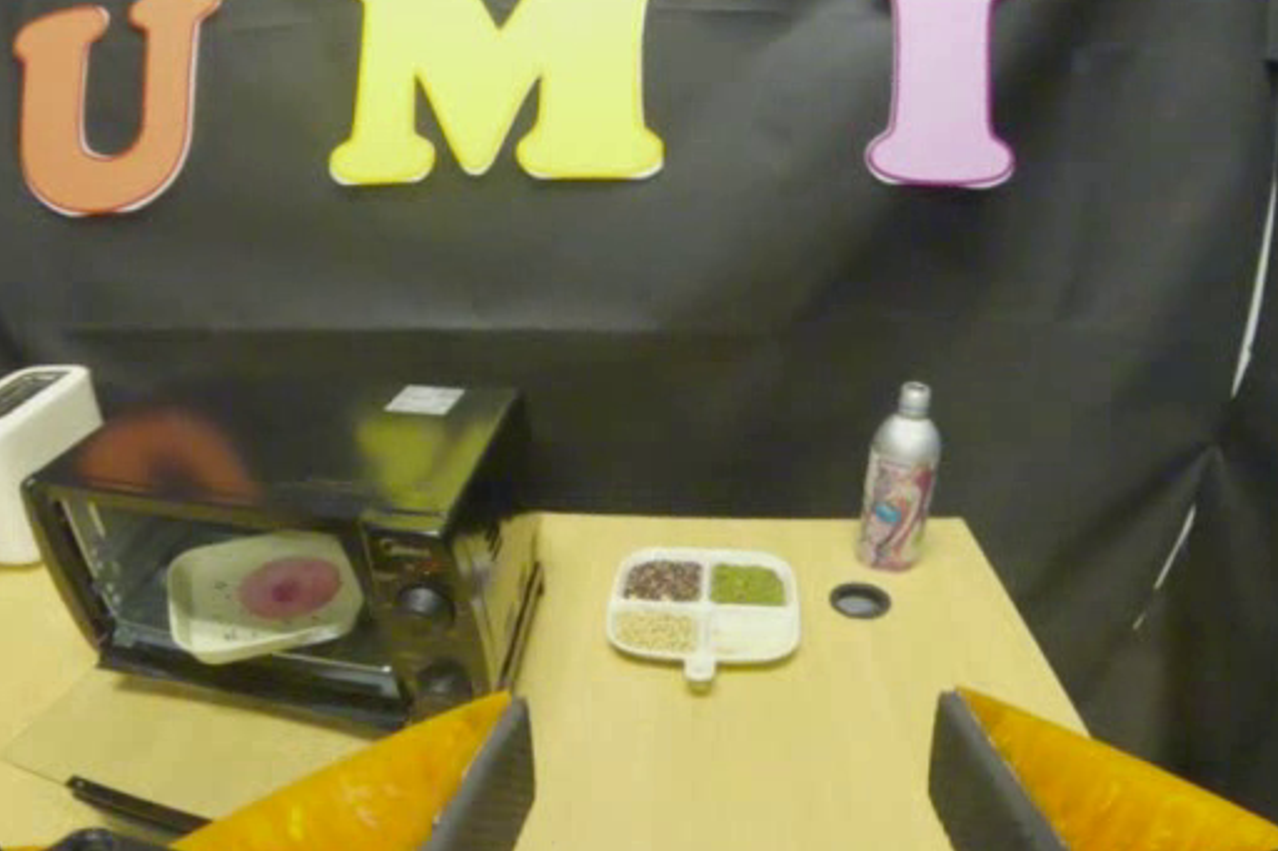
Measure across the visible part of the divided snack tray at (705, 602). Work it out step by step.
Real size ≈ 15.5 cm
Edges: (607, 615), (797, 615)
Size in the image = 797 - 607 = 190 px
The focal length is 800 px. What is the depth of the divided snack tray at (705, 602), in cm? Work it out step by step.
Depth = focal length * real size / size in the image = 800 * 15.5 / 190 = 65.3 cm
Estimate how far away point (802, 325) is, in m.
0.830
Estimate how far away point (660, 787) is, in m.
0.461
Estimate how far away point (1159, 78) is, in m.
0.739
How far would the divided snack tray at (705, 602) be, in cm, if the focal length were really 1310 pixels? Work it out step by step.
Depth = focal length * real size / size in the image = 1310 * 15.5 / 190 = 106.9 cm
